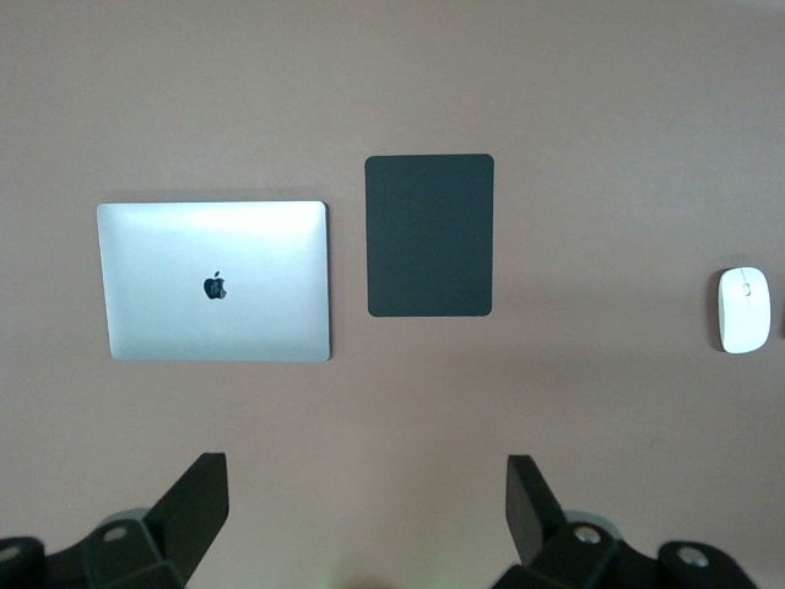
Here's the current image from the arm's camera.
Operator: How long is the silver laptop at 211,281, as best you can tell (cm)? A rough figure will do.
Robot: 30 centimeters
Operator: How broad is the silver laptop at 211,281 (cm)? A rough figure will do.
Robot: 21 centimeters
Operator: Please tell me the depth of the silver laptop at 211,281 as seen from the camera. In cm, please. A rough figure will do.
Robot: 63 centimeters
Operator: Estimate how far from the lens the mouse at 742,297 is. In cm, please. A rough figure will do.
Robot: 59 centimeters
